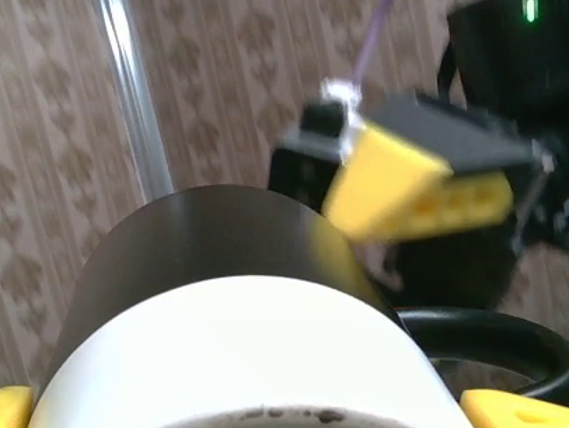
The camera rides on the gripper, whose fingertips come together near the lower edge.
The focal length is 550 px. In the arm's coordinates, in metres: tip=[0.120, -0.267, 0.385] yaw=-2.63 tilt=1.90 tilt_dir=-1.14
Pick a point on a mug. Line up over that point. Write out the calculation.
Mug: pixel (254, 343)
Going straight down, the gripper lands at: (256, 416)
Offset right in the image ≈ 0.004 m
Offset up in the image ≈ -0.021 m (measured in the arm's xy plane; from this camera angle, the point appears above the landing spot)
Image right, in the arm's axes = (cos(yaw), sin(yaw)) = (cos(-2.63), sin(-2.63)) = (-0.872, -0.490)
Image up, in the arm's axes = (-sin(yaw), cos(yaw)) = (0.490, -0.872)
Move = offset right × image right + offset up × image up = 0.004 × (-0.872, -0.490) + (-0.021) × (0.490, -0.872) = (-0.014, 0.016) m
Target = tip + move = (0.120, -0.267) + (-0.014, 0.016) = (0.106, -0.251) m
Distance to move = √((-0.014)² + 0.016²) = 0.021 m
Lined up before the move (within 0.02 m)? 0.021 ≥ 0.02, so no
